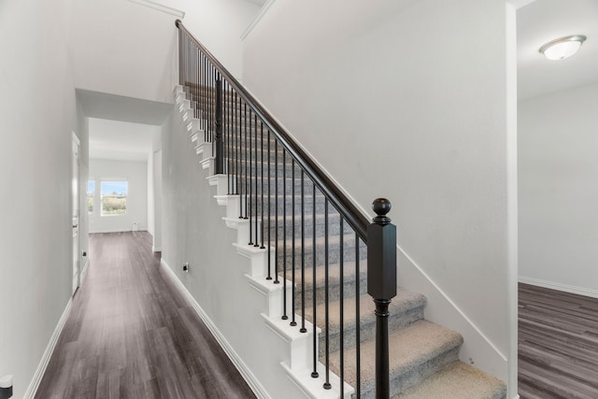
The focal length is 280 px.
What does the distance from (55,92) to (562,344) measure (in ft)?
16.0

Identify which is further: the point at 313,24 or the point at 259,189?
the point at 313,24

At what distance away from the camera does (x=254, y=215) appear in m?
2.26

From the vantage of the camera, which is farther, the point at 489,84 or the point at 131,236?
the point at 131,236

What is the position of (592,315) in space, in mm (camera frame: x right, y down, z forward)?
(3172, 1251, 3057)

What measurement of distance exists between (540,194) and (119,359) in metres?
5.39

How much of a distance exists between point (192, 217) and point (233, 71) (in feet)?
11.6

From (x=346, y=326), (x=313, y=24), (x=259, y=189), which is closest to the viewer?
(x=346, y=326)

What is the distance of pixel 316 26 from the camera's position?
10.6 feet

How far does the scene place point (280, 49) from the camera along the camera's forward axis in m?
3.91

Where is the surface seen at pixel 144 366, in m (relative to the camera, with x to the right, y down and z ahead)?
(-1.17, 1.26, 2.13)

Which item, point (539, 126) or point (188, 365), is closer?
point (188, 365)

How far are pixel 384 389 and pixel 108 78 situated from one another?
4.42 metres

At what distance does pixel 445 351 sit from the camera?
1749 mm

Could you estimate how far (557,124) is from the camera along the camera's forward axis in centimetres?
389

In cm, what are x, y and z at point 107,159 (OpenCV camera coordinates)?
(-692, -145, 1025)

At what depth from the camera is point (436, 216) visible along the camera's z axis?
79.9 inches

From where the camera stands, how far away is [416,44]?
6.99ft

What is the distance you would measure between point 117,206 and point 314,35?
10.3 meters

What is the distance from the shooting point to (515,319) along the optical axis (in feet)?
5.56

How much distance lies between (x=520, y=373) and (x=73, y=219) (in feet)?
15.1

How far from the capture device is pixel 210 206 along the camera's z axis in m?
2.67

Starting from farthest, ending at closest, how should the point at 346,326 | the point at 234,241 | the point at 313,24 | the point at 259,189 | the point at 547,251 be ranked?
the point at 547,251, the point at 313,24, the point at 259,189, the point at 234,241, the point at 346,326
